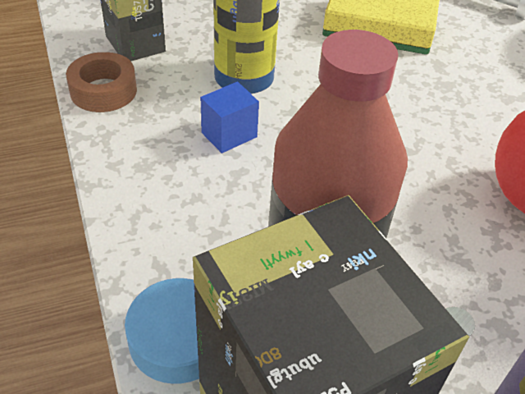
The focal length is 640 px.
Input: Tell me the distance from the viewpoint to the block near (x=229, y=116).
1: 902 millimetres
2: 221 millimetres
3: 1821 millimetres
4: 446 millimetres
Output: 4
Input: Which is the more faraway one, the surface at (x=255, y=186) or the cylinder near (x=164, y=332)?
1: the surface at (x=255, y=186)
2: the cylinder near (x=164, y=332)
Output: 1
Input: Of the surface at (x=24, y=372) and the sponge near (x=386, y=20), is the latter farther from the camera?
1: Yes
2: No
Output: 2
Input: I'm wondering how far the cylinder near (x=164, y=332) is from the block near (x=229, y=116).
1: 167 millimetres
2: 593 millimetres
3: 314 millimetres
4: 1117 millimetres
Output: 1
Input: How far from the camera would you say the surface at (x=287, y=108) is?
1: 163 millimetres
2: 505 millimetres
3: 237 millimetres
4: 346 millimetres
Output: 2
Input: Under 100 millimetres from the camera, the surface at (x=290, y=389)?
1: No
2: Yes
Output: 1
Input: Please report the distance between the lens and the surface at (x=232, y=32).
1: 475 millimetres
2: 222 millimetres
3: 2166 millimetres
4: 1014 millimetres
Output: 1
